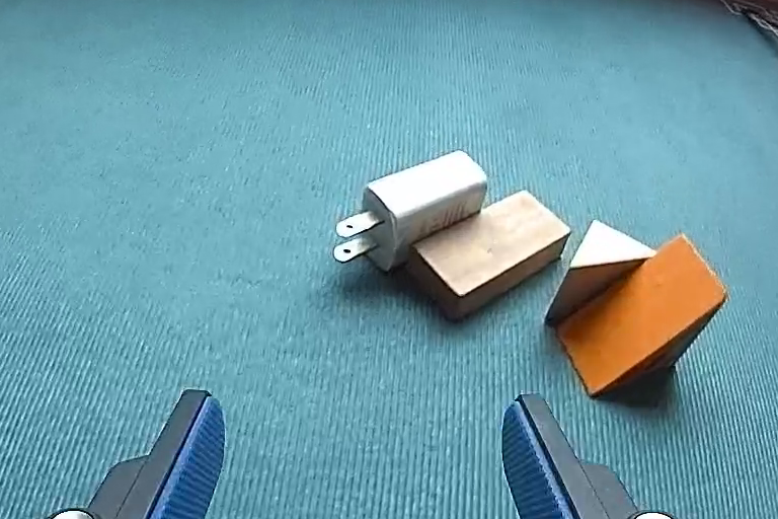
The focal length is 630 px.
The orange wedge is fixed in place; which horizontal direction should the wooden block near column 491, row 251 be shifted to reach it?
right
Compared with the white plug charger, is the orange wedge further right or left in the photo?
right
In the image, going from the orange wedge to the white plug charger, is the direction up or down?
up
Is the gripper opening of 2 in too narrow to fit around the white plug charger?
no
